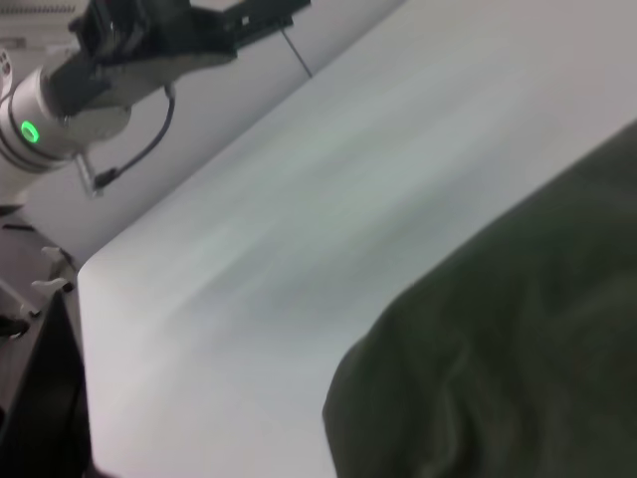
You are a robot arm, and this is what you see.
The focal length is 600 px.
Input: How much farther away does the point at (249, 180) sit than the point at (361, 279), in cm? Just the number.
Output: 25.7
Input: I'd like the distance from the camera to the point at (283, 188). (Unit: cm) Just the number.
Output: 60.5
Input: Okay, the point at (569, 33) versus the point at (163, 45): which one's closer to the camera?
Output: point at (163, 45)
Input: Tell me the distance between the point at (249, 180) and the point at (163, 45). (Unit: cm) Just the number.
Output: 34.9
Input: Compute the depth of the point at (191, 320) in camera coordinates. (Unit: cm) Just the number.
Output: 51.5
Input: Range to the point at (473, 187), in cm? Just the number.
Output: 42.0
